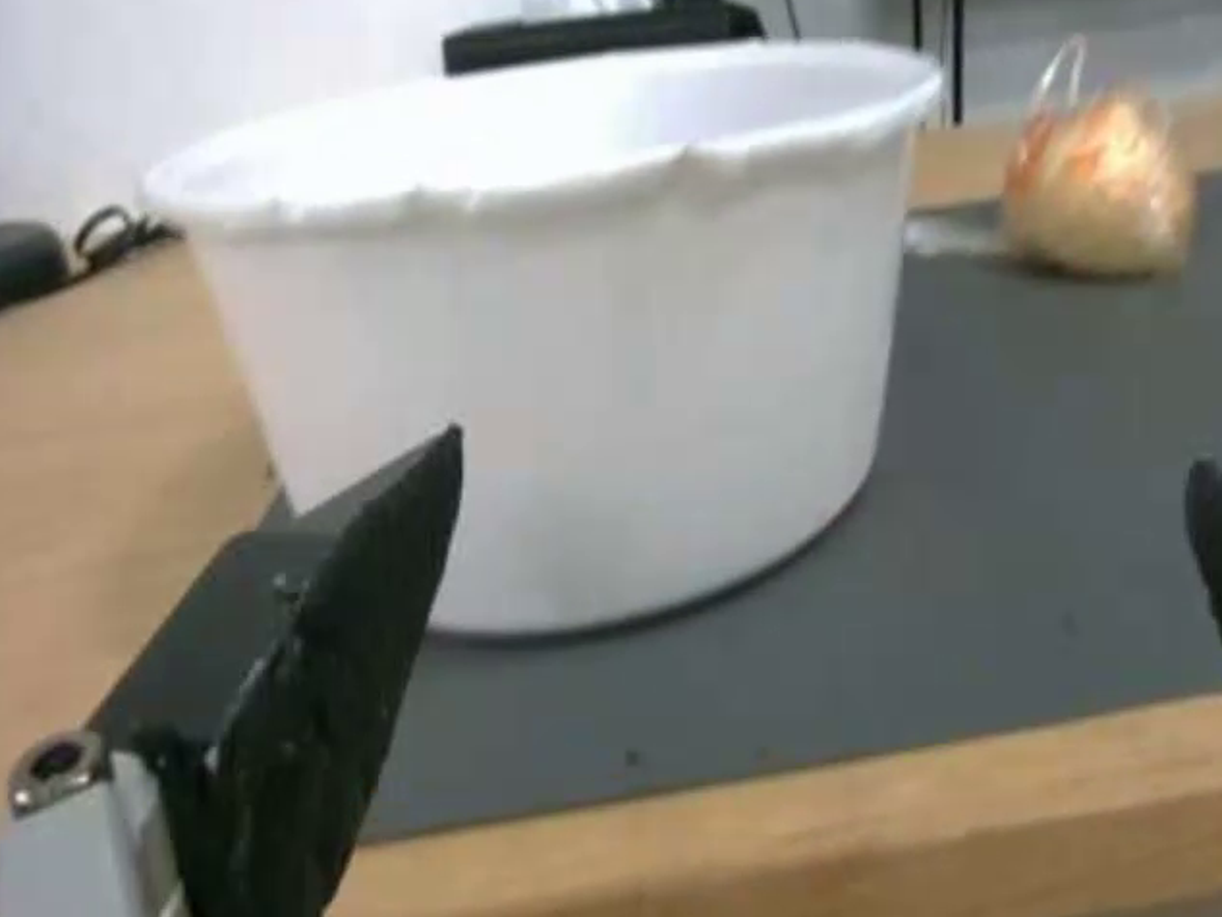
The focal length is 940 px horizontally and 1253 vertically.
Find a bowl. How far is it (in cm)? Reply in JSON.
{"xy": [578, 334], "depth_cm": 20.8}
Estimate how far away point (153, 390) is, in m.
0.43
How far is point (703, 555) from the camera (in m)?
0.25
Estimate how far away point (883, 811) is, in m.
0.20
